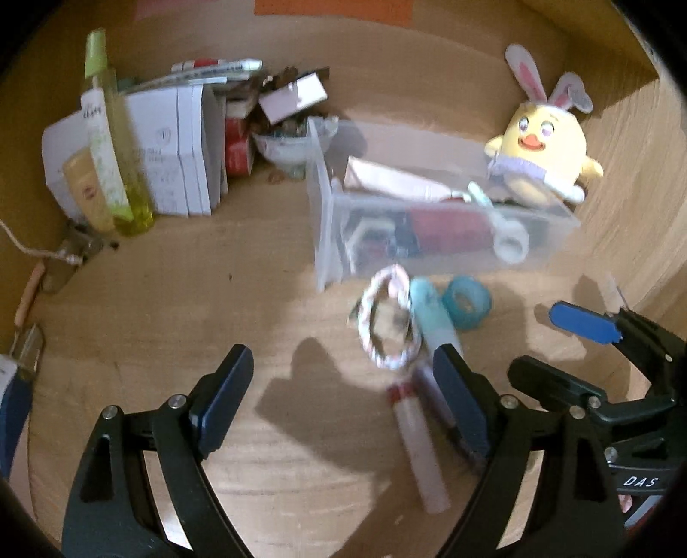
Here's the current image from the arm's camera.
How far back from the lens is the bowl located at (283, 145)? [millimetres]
~255 mm
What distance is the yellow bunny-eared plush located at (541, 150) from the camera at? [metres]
~0.27 m
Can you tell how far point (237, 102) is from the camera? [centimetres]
~21 cm
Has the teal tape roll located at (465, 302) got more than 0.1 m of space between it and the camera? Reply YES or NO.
YES
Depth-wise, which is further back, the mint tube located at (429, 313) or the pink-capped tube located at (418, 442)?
the mint tube
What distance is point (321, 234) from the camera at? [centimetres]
~15 cm
